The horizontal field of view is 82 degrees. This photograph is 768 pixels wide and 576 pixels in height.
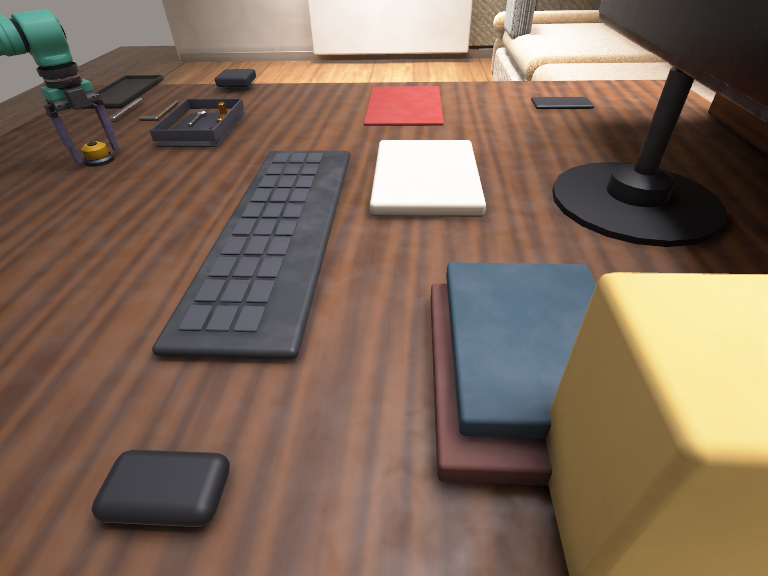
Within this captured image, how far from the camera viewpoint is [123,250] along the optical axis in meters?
0.721

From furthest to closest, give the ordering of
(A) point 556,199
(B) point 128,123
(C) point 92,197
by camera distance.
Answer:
(B) point 128,123 > (C) point 92,197 > (A) point 556,199

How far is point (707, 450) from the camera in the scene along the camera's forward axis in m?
0.205

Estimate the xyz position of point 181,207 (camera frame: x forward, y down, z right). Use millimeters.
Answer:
(823, -149, -374)

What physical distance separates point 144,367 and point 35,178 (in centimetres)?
67.6

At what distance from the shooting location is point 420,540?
0.380 meters

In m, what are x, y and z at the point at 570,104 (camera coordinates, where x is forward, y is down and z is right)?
(1.165, -0.480, 0.488)

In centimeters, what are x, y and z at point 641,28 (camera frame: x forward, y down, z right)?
(73.7, -42.9, 42.6)

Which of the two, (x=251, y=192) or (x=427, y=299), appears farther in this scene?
(x=251, y=192)

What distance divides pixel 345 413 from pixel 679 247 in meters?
0.578

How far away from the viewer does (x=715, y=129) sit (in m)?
1.041

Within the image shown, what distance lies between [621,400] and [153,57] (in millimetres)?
5790

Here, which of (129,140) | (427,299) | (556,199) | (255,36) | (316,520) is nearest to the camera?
(316,520)

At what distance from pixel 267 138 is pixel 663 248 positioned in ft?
2.812

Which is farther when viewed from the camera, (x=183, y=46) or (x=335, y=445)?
(x=183, y=46)

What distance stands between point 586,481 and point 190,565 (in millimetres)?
323

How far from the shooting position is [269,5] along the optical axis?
13.981ft

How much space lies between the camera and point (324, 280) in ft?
2.134

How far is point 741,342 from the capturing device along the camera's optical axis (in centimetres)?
25.1

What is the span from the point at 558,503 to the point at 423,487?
11.7 cm

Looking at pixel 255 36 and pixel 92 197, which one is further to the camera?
pixel 255 36

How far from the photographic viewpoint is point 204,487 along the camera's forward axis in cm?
39.2

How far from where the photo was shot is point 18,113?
3490mm
